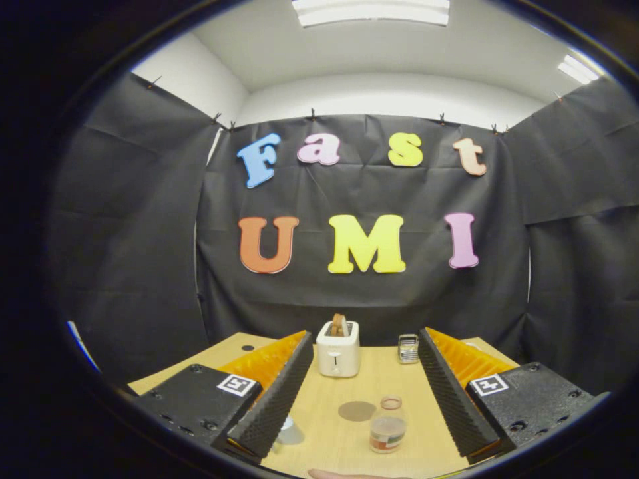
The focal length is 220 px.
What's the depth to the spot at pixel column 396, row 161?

About 995 millimeters

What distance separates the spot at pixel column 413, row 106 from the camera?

About 1094 millimeters

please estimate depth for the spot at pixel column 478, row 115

About 981 millimeters

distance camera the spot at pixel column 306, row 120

About 1164 millimeters

